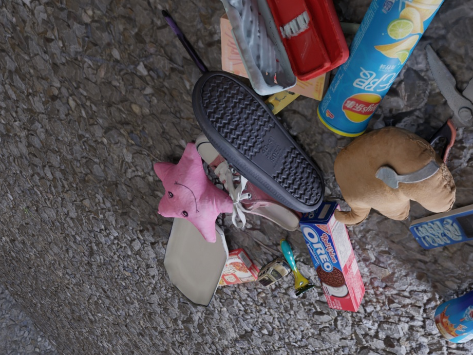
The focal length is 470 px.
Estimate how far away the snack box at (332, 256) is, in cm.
81.9
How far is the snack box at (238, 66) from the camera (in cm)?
64.0
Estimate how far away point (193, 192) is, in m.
0.882
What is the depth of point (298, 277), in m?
0.902
